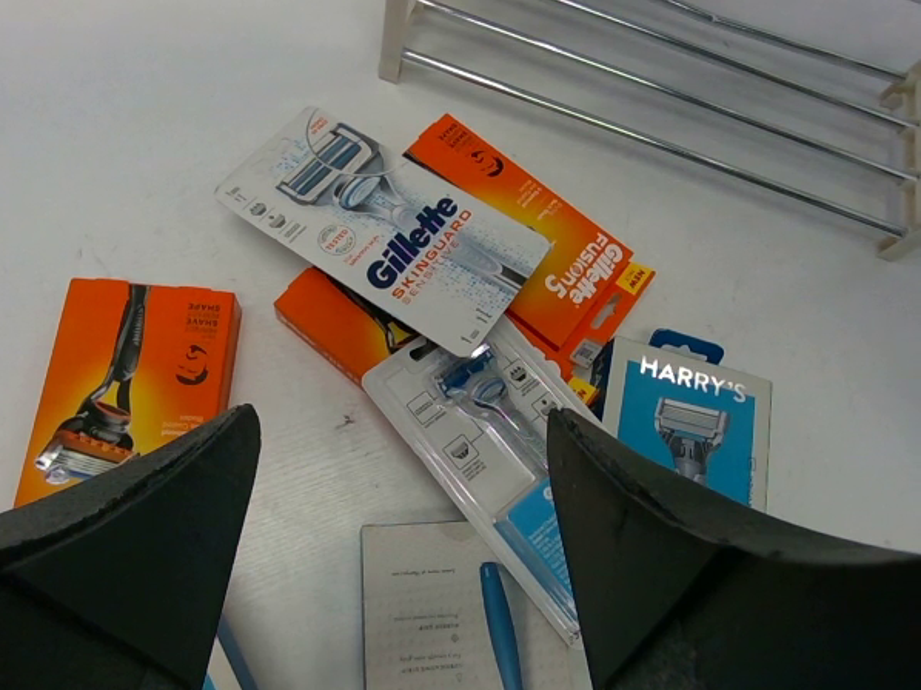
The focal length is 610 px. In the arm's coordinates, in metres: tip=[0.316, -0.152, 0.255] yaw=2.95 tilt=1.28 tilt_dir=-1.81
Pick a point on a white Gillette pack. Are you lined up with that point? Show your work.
White Gillette pack: at (470, 415)
Where the gripper would land if lowered straight down: (362, 524)
Gap right in the picture ≈ 0.060 m
Gap up in the picture ≈ 0.062 m
Picture right, in the arm's axes = (cos(yaw), sin(yaw)) = (cos(2.95), sin(2.95)) = (-0.982, 0.190)
Picture up, in the arm's axes = (-sin(yaw), cos(yaw)) = (-0.190, -0.982)
Move = gap right · picture right + gap up · picture up = 0.060 · (-0.982, 0.190) + 0.062 · (-0.190, -0.982) = (-0.071, -0.049) m
New position = tip + move = (0.316, -0.152) + (-0.071, -0.049) = (0.245, -0.201) m
Length of the move = √((-0.071)² + (-0.049)²) = 0.086 m
Lined up (within 0.02 m)? 0.086 ≥ 0.02, so no
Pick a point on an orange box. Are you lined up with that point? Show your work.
Orange box: at (142, 356)
Where the gripper would land if lowered straight down: (362, 524)
Gap right in the picture ≈ -0.137 m
Gap up in the picture ≈ 0.090 m
Picture right, in the arm's axes = (cos(yaw), sin(yaw)) = (cos(2.95), sin(2.95)) = (-0.982, 0.190)
Picture up, in the arm's axes = (-sin(yaw), cos(yaw)) = (-0.190, -0.982)
Move = gap right · picture right + gap up · picture up = -0.137 · (-0.982, 0.190) + 0.090 · (-0.190, -0.982) = (0.117, -0.114) m
New position = tip + move = (0.316, -0.152) + (0.117, -0.114) = (0.433, -0.266) m
Length of the move = √(0.117² + (-0.114)²) = 0.163 m
Lined up (within 0.02 m)? 0.163 ≥ 0.02, so no
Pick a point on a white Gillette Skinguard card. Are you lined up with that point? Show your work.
White Gillette Skinguard card: at (378, 222)
Where the gripper would land if lowered straight down: (362, 524)
Gap right in the picture ≈ -0.001 m
Gap up in the picture ≈ 0.181 m
Picture right, in the arm's axes = (cos(yaw), sin(yaw)) = (cos(2.95), sin(2.95)) = (-0.982, 0.190)
Picture up, in the arm's axes = (-sin(yaw), cos(yaw)) = (-0.190, -0.982)
Move = gap right · picture right + gap up · picture up = -0.001 · (-0.982, 0.190) + 0.181 · (-0.190, -0.982) = (-0.033, -0.178) m
New position = tip + move = (0.316, -0.152) + (-0.033, -0.178) = (0.283, -0.330) m
Length of the move = √((-0.033)² + (-0.178)²) = 0.181 m
Lined up (within 0.02 m)? 0.181 ≥ 0.02, so no
